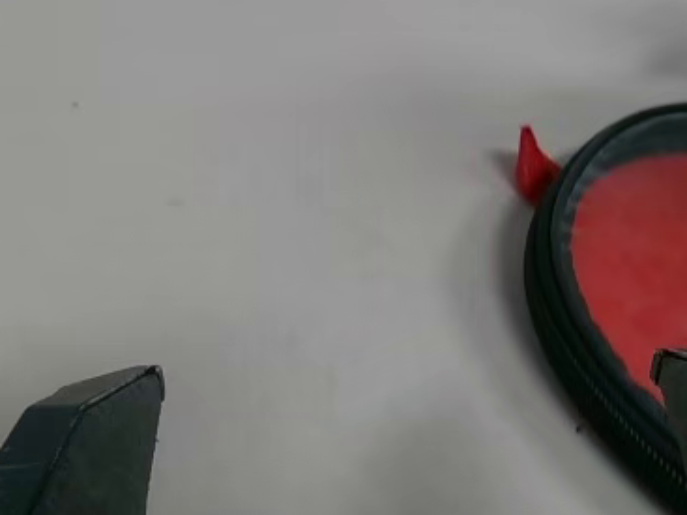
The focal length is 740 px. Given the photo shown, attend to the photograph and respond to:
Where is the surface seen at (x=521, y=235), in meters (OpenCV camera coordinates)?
(0.050, -0.006, 0.209)

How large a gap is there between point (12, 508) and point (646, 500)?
0.137m

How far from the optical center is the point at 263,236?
19.3cm

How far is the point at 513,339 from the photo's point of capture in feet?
0.597

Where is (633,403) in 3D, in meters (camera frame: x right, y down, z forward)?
(0.062, 0.031, 0.156)

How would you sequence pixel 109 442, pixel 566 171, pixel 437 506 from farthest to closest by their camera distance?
1. pixel 566 171
2. pixel 437 506
3. pixel 109 442

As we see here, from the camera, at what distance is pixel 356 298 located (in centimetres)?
18.5

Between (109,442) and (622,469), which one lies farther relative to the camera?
(622,469)

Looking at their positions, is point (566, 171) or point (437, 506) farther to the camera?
point (566, 171)

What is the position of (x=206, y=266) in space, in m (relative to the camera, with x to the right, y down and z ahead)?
(-0.034, 0.002, 0.182)

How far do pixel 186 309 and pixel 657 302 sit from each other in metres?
0.116

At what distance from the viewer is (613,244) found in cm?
19.6

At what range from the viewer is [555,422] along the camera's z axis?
0.167 metres

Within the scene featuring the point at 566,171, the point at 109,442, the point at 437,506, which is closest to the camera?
the point at 109,442

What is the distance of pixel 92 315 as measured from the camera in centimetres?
16.6

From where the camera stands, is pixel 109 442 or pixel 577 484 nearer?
pixel 109 442

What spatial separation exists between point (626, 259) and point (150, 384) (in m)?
0.139

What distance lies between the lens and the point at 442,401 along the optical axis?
16.7 cm

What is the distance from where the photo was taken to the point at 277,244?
0.192 m

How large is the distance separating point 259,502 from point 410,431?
37 mm

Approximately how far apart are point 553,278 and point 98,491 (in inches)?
5.08

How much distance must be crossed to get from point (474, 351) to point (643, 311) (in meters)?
0.043

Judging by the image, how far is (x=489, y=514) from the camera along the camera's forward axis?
0.492 feet
